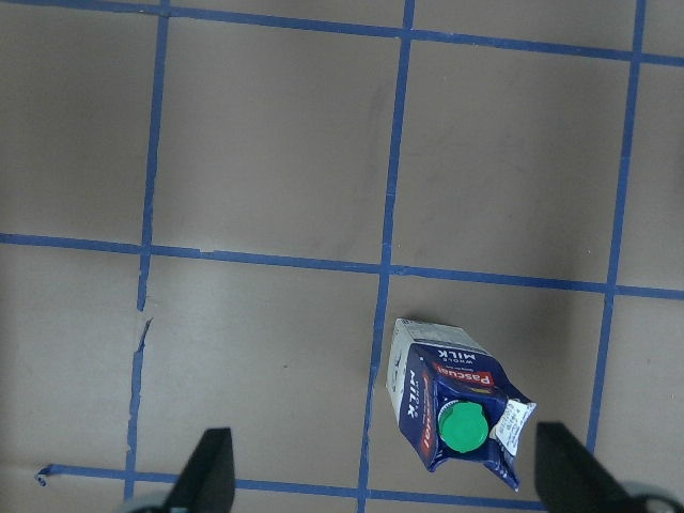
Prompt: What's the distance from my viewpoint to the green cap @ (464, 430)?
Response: It's roughly 32.5 centimeters from the lens.

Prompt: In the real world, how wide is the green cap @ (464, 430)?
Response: Best guess: 3.1 centimeters.

